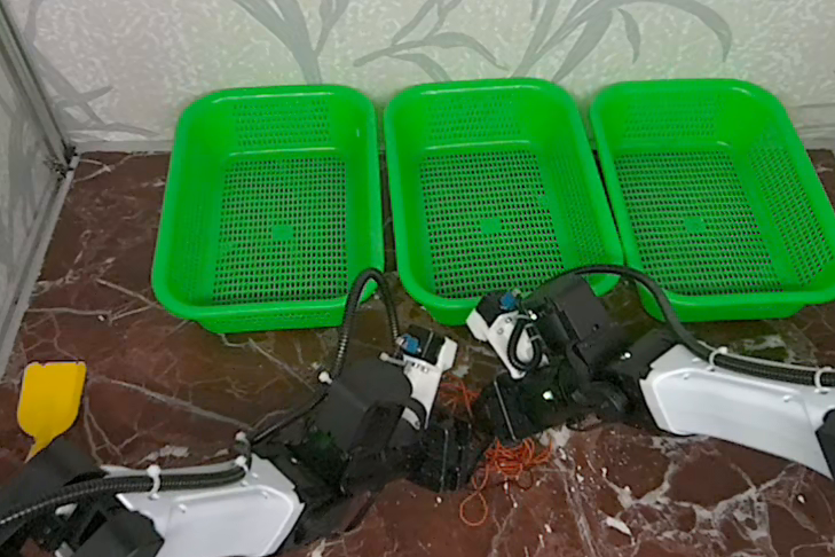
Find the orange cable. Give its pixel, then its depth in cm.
(542, 479), 92.0 cm
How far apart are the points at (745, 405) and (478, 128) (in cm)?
70.2
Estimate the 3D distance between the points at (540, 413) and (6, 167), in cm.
80.1
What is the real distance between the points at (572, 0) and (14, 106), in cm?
77.2
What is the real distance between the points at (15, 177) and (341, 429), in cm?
73.3
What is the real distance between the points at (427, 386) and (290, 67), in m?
0.556
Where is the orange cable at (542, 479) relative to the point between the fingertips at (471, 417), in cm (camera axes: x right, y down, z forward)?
7.8, 6.9, 0.7
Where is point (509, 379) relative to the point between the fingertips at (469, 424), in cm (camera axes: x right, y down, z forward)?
3.7, -5.7, -5.5
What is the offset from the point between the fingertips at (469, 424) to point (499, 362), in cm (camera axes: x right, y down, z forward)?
2.9, -7.2, -4.3
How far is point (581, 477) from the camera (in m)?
0.921
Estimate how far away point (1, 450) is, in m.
0.941
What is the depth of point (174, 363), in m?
1.012
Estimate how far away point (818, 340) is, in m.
1.036
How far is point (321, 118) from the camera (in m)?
1.205
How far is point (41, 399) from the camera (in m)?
0.971
